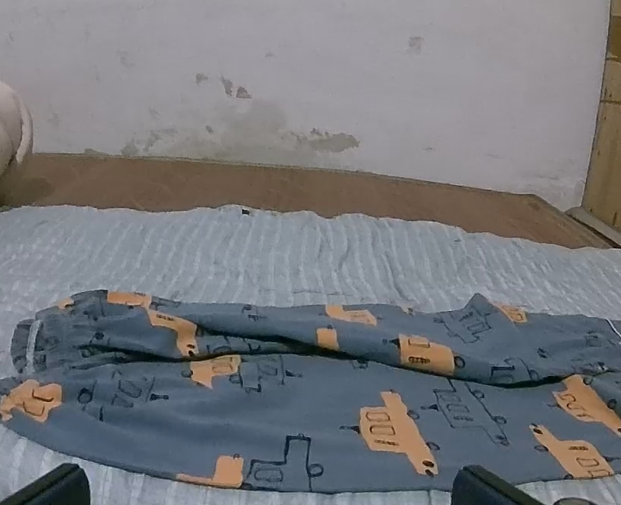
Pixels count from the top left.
Operator: Is pixel (346, 4) located more distant from the camera compared to pixel (185, 474)?
Robot: Yes.
Operator: How much distance separates the camera from pixel (144, 153)? Answer in centimetres.
Robot: 168
Operator: How distant is pixel (478, 197) from pixel (346, 4)? Answer in centimetres.
Robot: 67
Operator: If I'm looking through this camera, how far away is pixel (139, 82)? Answer in centimetres.
Robot: 161
Operator: Pixel (512, 76) from pixel (185, 474), distance? Answer in centimetres.
Robot: 163
Operator: How far into the scene is pixel (478, 197), counting from the camera? Answer in centimetres.
Robot: 156
Operator: Please give distance of pixel (144, 153) from pixel (139, 82). Answer in centimetres.
Robot: 22
Operator: Let me know the depth of pixel (93, 138). Answer in centimetres.
Robot: 166
